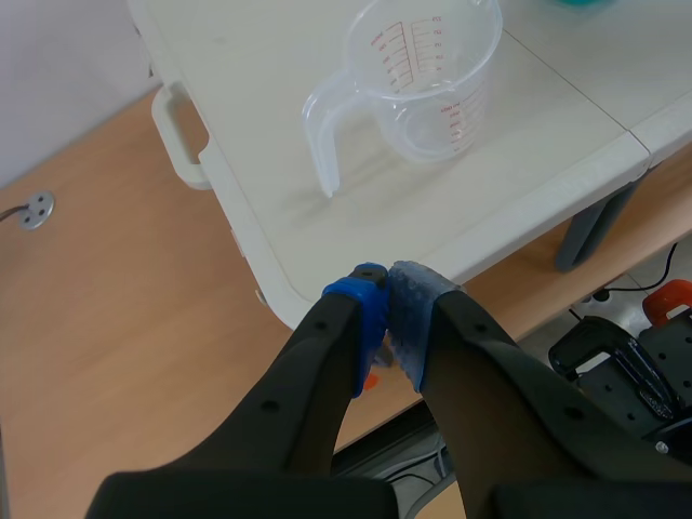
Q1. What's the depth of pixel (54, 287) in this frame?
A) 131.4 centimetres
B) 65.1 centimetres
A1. B

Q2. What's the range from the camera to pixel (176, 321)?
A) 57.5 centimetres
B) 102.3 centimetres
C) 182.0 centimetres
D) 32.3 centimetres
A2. A

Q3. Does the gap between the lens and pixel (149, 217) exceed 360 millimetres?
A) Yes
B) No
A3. A

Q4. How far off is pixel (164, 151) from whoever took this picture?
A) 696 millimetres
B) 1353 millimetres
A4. A

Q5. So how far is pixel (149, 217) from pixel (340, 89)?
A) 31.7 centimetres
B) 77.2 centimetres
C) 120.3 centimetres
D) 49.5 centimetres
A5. D

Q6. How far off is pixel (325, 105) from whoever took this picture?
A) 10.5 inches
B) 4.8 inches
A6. A

